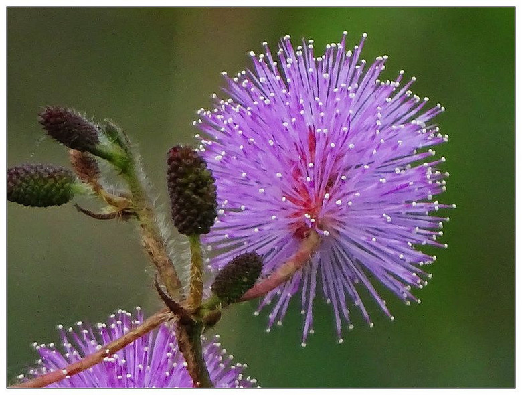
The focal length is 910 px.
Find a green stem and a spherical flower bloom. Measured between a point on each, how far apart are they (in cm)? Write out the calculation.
Green stem: at (150, 231), depth ≈ 6.3 cm
Spherical flower bloom: at (326, 175), depth ≈ 6.5 cm
Difference across the image ≈ 1.3 cm
Depth difference = 6.5 − 6.3 = 0.2 cm
Distance = √(difference across the image² + depth difference²) = √(1.3² + 0.2²) = 1.3 cm
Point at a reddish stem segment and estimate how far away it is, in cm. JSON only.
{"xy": [97, 354], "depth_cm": 6.6}
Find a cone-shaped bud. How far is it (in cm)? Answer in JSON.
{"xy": [191, 191], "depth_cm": 5.4}
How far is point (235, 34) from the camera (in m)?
0.07
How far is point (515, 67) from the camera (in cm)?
6.9
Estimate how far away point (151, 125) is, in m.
0.07
